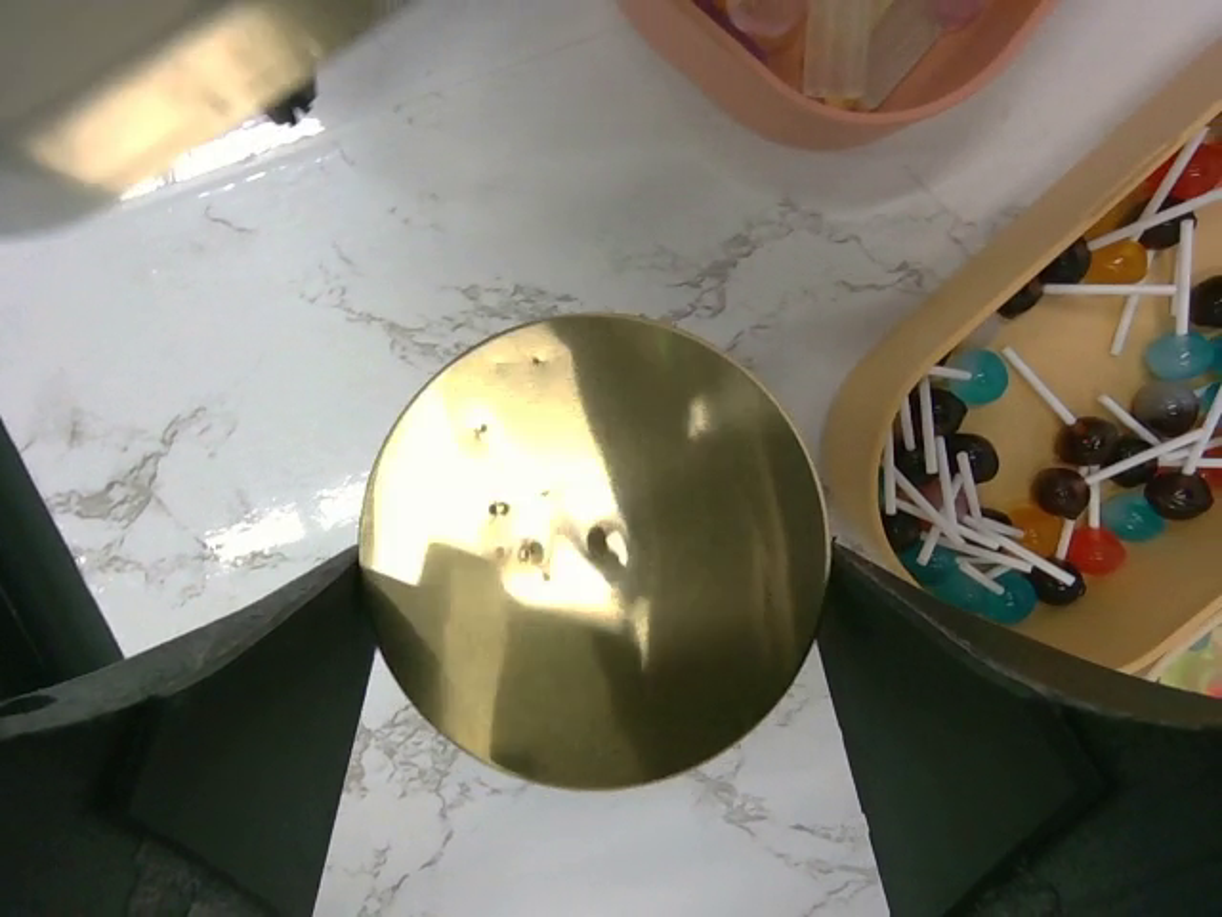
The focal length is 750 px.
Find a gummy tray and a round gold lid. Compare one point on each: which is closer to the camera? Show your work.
Gummy tray: pixel (1142, 612), depth: about 19.8 cm
Round gold lid: pixel (596, 553), depth: about 12.5 cm
Compare the depths: 12.5 < 19.8
Closer to the camera: round gold lid
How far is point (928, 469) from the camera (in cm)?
19.1
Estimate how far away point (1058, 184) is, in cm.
20.1
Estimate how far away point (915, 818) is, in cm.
10.1
